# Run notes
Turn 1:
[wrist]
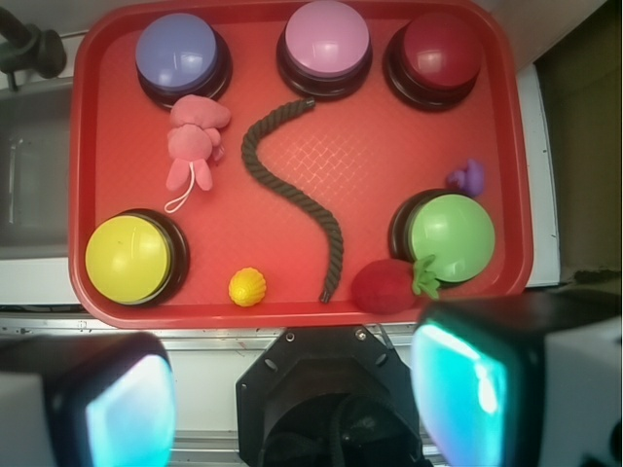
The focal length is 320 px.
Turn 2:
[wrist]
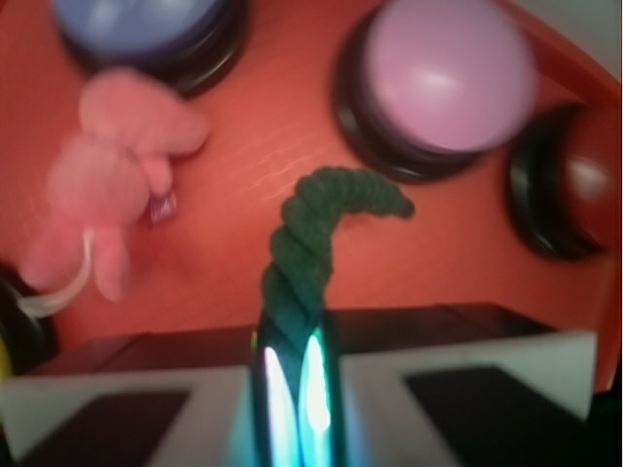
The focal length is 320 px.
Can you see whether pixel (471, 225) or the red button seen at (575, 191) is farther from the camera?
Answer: Pixel (471, 225)
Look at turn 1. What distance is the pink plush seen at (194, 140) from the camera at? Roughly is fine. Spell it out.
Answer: Twenty-six centimetres
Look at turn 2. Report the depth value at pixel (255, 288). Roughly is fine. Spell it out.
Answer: Fifteen centimetres
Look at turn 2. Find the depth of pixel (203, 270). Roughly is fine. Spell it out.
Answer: Fifteen centimetres
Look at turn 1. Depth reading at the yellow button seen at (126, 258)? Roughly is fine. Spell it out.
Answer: Twenty-five centimetres
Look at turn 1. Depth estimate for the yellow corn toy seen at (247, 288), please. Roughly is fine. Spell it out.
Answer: Twenty-five centimetres
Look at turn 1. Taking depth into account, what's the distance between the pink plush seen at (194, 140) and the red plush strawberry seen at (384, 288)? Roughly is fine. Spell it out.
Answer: Nineteen centimetres
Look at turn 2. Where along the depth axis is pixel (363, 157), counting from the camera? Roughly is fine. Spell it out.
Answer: Fifteen centimetres
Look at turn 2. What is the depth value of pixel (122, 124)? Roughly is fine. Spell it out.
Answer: Eleven centimetres
